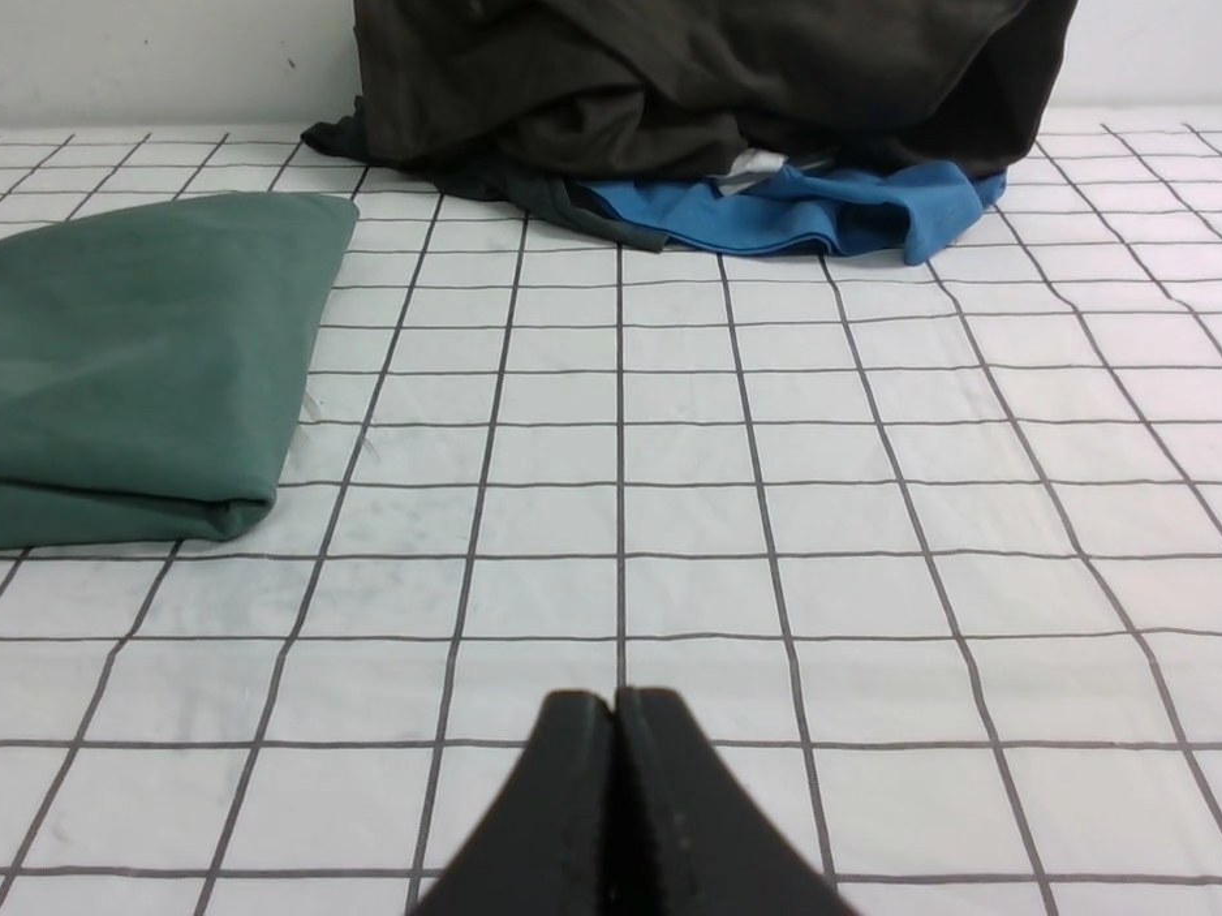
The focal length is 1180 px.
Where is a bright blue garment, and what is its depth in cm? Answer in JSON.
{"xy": [847, 210], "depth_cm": 55.4}
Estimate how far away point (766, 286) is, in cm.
53.6
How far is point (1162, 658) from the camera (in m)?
0.335
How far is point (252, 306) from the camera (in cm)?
44.2
